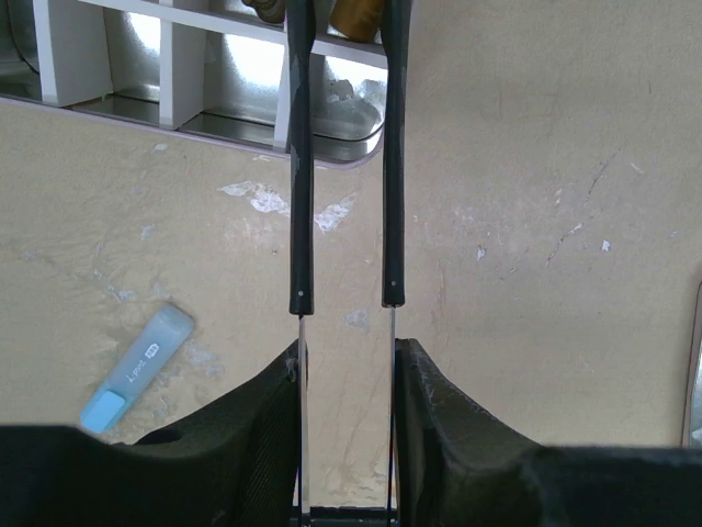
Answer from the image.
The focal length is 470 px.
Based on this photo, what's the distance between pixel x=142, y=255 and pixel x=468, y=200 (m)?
about 0.193 m

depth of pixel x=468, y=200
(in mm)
about 255 mm

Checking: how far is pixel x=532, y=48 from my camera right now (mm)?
about 219 mm

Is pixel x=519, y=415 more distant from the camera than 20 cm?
yes

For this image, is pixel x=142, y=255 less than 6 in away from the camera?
no

